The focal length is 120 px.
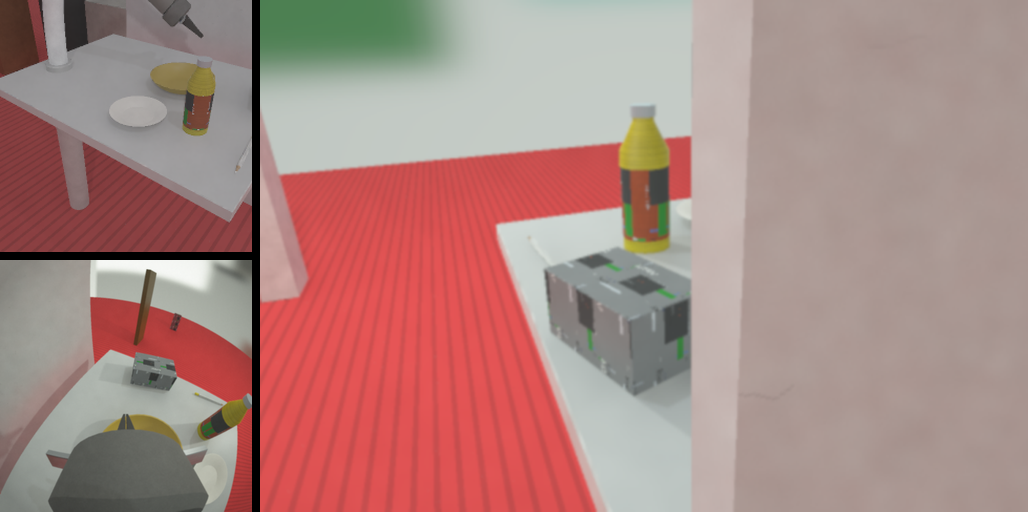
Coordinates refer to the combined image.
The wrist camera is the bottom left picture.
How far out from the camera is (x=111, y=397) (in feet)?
1.03

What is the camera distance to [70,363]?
0.41m

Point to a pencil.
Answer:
[208, 398]

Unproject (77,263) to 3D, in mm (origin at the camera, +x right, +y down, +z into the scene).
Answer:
(-140, -354, 184)

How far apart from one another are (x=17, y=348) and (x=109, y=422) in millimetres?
294

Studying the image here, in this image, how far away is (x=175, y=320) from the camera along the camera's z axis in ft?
7.05

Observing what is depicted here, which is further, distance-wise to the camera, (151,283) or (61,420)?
(151,283)

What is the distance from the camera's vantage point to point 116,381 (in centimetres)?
35.1

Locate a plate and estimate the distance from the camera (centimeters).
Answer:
[212, 475], 18.5 centimeters

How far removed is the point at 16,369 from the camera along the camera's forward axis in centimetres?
20.3

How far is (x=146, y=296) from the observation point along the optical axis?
1104mm

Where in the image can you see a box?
[153,371]

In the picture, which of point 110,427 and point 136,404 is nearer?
point 110,427

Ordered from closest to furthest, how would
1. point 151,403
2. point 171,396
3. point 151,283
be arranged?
point 151,403
point 171,396
point 151,283

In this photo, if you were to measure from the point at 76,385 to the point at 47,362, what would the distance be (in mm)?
120

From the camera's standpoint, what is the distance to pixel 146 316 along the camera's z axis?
1.50 metres

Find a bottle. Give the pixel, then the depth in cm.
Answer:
[224, 418], 18.3 cm

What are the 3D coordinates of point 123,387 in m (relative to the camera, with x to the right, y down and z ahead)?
(-0.006, 0.003, 0.341)

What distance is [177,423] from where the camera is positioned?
0.929 ft

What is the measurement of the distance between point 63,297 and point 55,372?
0.810 ft

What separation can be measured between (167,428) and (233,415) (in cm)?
15.2
